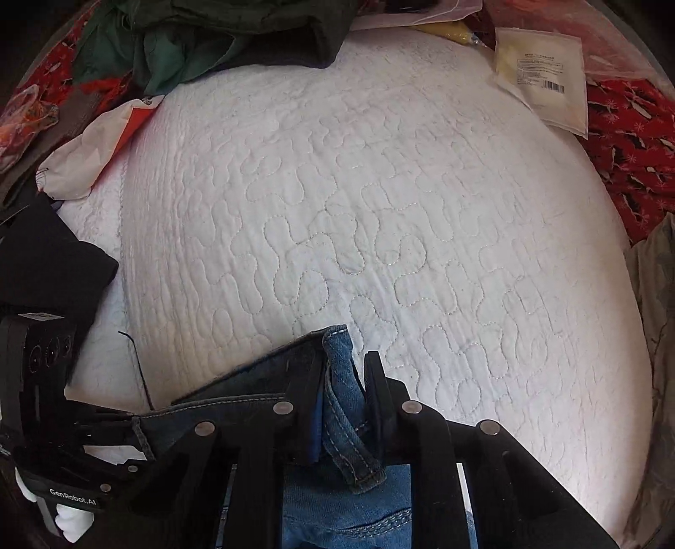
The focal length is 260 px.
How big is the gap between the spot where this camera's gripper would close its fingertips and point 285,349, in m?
0.034

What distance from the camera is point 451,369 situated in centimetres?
13.9

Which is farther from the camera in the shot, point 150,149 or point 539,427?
point 150,149

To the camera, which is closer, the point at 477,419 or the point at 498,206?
the point at 477,419

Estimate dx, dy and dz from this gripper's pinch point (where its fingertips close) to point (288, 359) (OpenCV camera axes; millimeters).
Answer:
(-30, 0, 3)

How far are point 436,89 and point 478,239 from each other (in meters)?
0.186

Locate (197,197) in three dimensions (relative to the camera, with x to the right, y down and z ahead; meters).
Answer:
(-0.114, -0.072, 0.169)

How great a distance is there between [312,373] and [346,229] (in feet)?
0.294

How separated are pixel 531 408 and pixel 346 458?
0.442 ft

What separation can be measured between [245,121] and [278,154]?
65mm

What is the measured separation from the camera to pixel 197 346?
150mm

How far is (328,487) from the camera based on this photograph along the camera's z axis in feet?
0.343

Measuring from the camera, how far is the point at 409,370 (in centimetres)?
13.9

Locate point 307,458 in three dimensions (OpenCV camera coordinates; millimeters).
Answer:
(-11, 49, 64)

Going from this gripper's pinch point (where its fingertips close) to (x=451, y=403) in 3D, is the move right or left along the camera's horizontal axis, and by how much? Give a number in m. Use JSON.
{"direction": "right", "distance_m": 0.063}

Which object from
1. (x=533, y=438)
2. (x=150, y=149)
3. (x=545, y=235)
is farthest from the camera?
(x=150, y=149)

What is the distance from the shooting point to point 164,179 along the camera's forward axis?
0.184m

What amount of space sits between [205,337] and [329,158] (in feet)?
0.488

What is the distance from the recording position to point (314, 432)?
7.0cm

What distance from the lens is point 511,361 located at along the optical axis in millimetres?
140

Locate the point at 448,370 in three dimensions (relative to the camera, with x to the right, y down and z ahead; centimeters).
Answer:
(6.1, 4.7, 13.9)

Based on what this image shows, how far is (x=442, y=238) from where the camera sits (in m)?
0.156

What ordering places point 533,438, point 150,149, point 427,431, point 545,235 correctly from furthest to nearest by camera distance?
point 150,149
point 545,235
point 533,438
point 427,431

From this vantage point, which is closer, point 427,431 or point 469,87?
point 427,431

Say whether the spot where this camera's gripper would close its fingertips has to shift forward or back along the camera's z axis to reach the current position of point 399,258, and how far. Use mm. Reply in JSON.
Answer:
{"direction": "forward", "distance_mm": 22}

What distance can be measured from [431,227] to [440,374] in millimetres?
92

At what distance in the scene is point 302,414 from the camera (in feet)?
0.247
